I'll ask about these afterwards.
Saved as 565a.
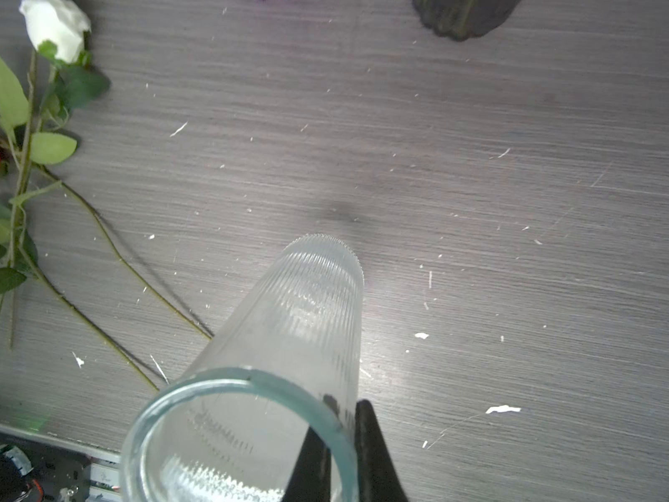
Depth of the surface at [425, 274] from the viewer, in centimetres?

29.0 cm

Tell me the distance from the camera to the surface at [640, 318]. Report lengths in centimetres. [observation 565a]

26.3 cm

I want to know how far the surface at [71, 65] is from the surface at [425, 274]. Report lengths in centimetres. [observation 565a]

42.3 cm

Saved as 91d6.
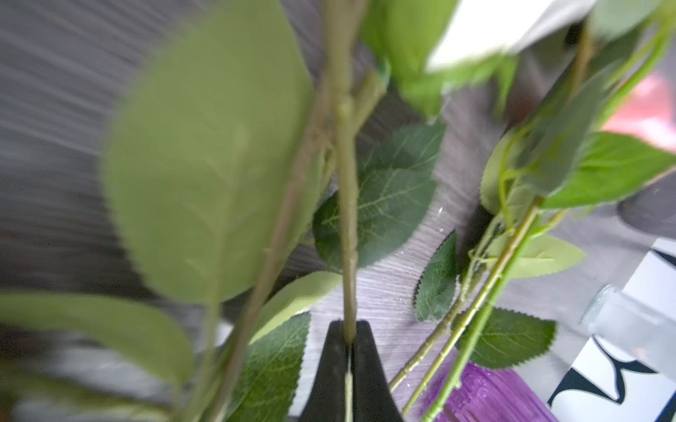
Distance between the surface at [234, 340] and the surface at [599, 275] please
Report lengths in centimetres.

53.3 cm

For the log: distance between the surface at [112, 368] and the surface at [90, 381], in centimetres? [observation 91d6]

0.6 cm

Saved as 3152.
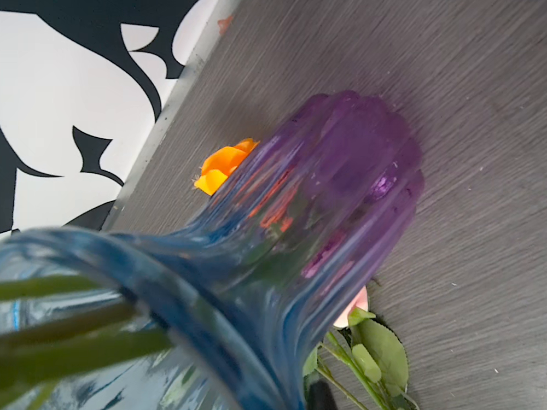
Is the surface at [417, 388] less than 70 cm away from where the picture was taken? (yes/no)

Yes

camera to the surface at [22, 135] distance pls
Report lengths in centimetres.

36.1 cm

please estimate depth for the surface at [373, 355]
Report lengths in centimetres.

30.4 cm

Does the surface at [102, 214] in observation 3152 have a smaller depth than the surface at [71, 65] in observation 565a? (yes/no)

No

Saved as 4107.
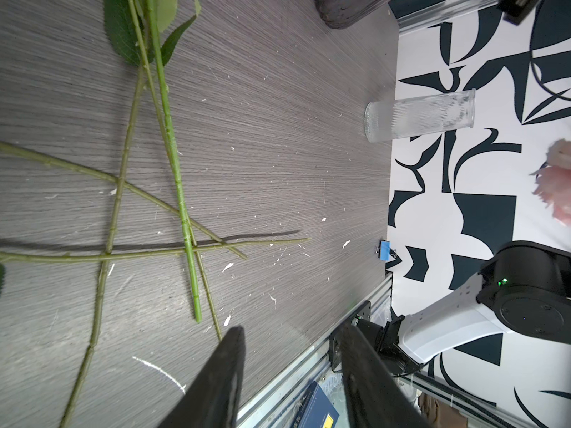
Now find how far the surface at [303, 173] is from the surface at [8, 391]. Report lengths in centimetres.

34.1 cm

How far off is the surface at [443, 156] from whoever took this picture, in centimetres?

68.0 cm

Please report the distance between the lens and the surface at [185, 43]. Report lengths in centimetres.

21.8 cm

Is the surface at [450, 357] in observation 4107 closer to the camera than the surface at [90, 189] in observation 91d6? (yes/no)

No

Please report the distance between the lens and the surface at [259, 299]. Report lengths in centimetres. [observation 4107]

32.8 cm

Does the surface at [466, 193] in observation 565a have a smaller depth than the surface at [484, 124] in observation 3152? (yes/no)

No

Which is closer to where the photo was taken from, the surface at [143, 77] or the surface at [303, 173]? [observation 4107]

The surface at [143, 77]

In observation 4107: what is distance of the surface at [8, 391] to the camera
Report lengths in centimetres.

16.1 cm

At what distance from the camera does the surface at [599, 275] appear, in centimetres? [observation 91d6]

37.6 cm

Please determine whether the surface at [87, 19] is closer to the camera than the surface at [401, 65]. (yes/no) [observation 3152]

No

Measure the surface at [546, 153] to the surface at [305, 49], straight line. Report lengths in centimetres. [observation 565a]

25.9 cm

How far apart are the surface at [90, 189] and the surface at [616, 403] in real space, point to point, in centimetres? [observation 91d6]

92.9 cm

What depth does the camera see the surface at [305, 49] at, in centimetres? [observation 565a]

29.0 cm

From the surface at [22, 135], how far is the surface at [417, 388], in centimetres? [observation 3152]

41.4 cm

